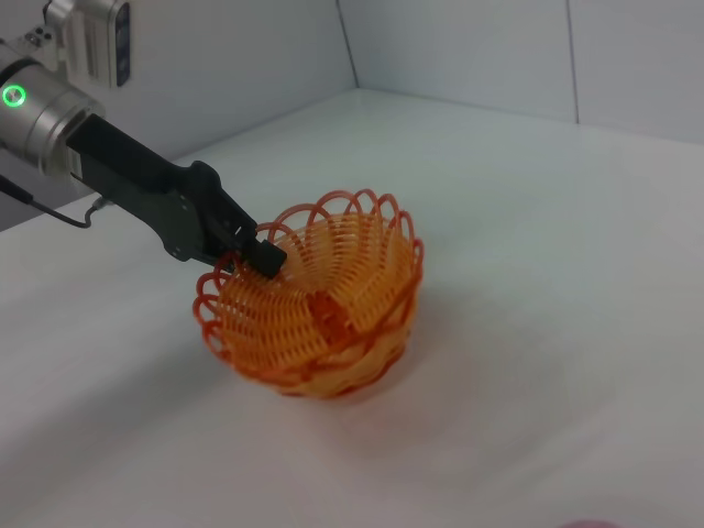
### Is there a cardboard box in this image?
no

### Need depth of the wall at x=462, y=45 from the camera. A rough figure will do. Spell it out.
seventy centimetres

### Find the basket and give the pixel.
x=320, y=309

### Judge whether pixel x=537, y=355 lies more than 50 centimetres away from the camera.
no

